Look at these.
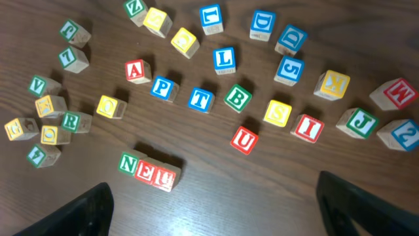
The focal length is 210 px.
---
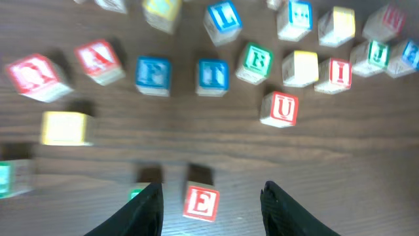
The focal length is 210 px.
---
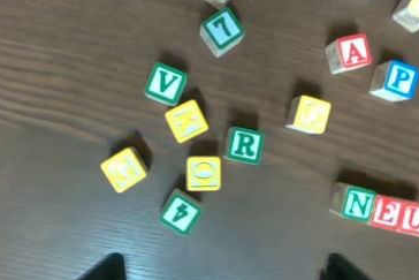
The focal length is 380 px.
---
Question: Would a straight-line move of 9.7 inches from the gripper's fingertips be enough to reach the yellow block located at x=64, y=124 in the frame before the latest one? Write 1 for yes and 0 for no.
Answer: 1

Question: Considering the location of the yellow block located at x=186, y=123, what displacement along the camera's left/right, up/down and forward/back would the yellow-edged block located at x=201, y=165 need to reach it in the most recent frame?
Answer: left 0.5 inches, up 1.5 inches and back 0.1 inches

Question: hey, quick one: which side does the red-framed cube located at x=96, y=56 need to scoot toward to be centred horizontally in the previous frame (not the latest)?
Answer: right

